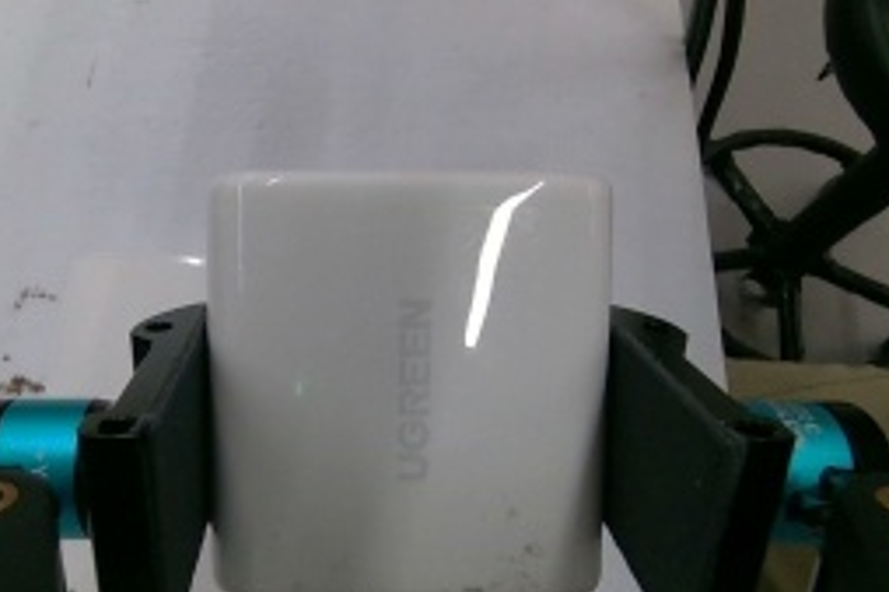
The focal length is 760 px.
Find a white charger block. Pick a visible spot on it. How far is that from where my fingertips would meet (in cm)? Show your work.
Where the fingertips would meet: at (397, 404), depth ≈ 11.4 cm
White charger block: at (411, 288), depth ≈ 7.7 cm
Forward = object depth − fingertip depth = 7.7 − 11.4 = -3.7 cm
Right of the fingertips ≈ -0.2 cm
Down from the fingertips ≈ -1.4 cm
Total distance = √(forward² + right² + down²) = √((-3.7)² + (-0.2)² + (-1.4)²) = 4.0 cm
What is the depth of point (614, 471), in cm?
8.4
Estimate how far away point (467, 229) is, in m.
0.077
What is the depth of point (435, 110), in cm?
29.4
